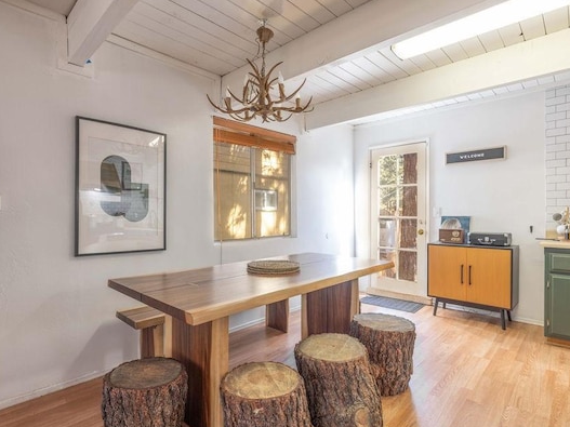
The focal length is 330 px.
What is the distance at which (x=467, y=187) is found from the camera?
402 cm

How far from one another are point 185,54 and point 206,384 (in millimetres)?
2482

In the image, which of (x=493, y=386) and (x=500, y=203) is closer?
(x=493, y=386)

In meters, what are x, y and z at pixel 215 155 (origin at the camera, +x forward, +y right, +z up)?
(3.25, -0.68, 0.57)

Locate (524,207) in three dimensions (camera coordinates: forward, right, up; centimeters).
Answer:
(364, 262, 7)

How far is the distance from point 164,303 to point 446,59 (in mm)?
2871

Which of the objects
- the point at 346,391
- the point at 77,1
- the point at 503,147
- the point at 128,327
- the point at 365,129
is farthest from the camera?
the point at 365,129

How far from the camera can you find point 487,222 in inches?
153

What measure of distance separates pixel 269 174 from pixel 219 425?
267 centimetres

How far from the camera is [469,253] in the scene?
3.54 m

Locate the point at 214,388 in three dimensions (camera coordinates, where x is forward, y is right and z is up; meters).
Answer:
(1.68, -0.36, -0.90)

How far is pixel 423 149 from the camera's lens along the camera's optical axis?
4.36 metres

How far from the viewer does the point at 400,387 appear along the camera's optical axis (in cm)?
221

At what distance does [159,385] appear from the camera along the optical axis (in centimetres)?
148

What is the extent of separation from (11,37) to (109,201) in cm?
116

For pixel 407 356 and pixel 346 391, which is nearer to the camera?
pixel 346 391

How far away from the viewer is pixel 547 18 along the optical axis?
7.29ft

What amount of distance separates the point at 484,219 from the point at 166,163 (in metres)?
3.55

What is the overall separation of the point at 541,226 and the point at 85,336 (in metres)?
4.38

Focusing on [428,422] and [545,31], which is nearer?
[428,422]

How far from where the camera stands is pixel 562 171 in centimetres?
339

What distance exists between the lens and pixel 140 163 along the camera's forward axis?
2643mm

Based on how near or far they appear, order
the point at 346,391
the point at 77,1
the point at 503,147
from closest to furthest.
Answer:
1. the point at 346,391
2. the point at 77,1
3. the point at 503,147
